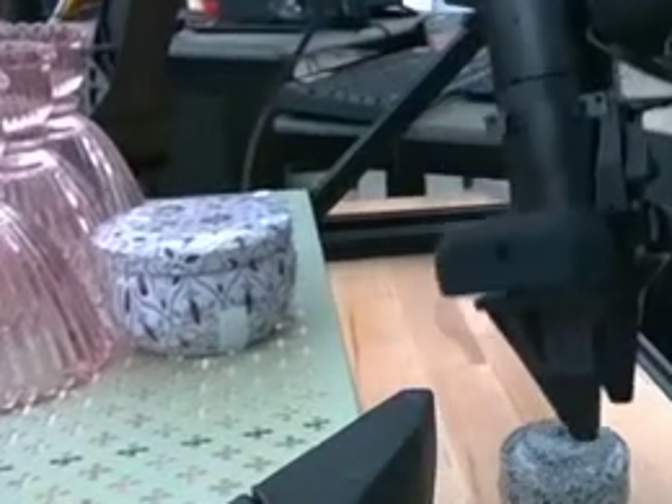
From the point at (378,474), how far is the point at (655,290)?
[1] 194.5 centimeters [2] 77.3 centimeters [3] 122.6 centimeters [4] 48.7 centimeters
[2]
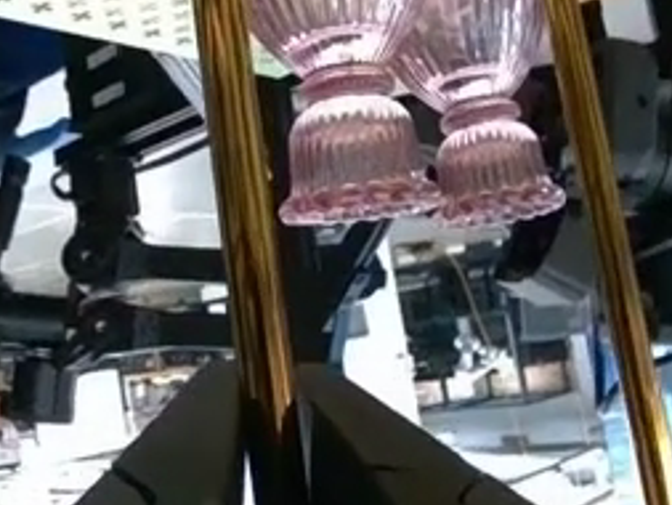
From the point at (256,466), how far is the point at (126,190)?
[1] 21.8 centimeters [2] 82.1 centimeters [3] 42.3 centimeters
[2]
